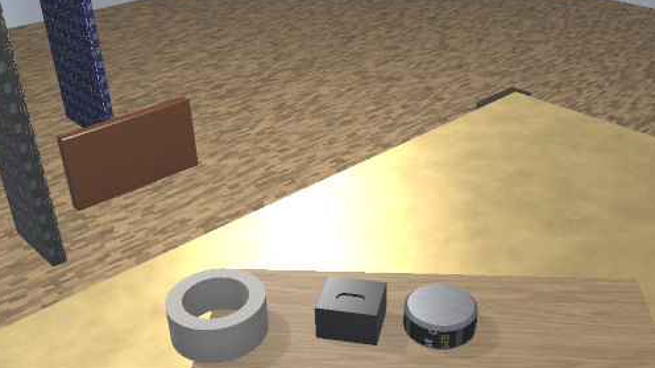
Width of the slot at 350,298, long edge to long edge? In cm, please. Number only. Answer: 1.8
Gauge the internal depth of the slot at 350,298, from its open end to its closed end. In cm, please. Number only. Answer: 0.4
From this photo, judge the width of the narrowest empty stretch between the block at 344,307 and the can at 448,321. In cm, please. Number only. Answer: 2.4
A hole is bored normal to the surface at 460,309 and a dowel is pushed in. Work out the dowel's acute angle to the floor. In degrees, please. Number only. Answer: 90
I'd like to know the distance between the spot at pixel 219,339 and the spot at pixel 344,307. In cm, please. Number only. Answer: 14.2
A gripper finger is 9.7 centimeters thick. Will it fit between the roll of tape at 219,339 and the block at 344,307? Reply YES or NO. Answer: NO.
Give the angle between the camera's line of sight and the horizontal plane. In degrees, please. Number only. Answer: 29
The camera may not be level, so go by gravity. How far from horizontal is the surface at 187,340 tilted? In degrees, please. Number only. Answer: 90
